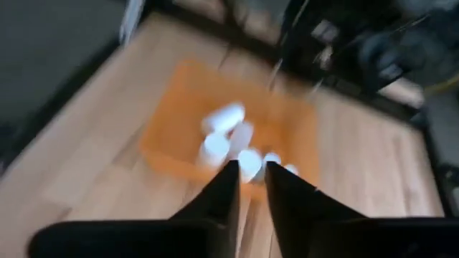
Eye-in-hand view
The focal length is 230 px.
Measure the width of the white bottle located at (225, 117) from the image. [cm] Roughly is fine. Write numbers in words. four centimetres
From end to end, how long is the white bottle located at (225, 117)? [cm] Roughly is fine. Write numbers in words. eight centimetres
